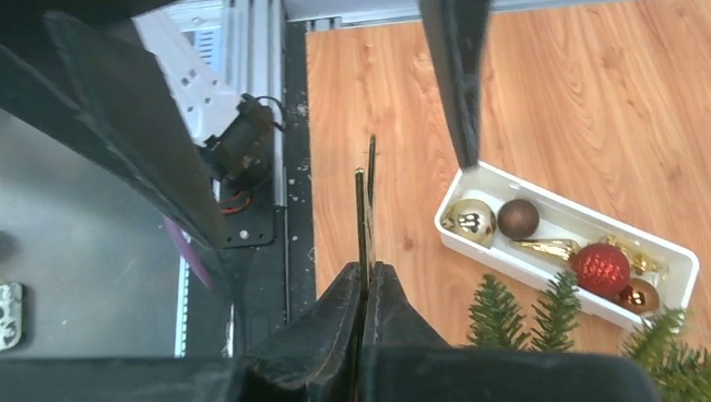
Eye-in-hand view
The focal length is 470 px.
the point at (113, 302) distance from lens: 22.7 in.
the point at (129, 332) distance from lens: 22.0 in.
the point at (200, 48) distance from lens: 28.2 in.
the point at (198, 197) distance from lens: 6.1 in.
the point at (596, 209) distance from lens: 22.2 in.
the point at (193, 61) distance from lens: 16.7 in.
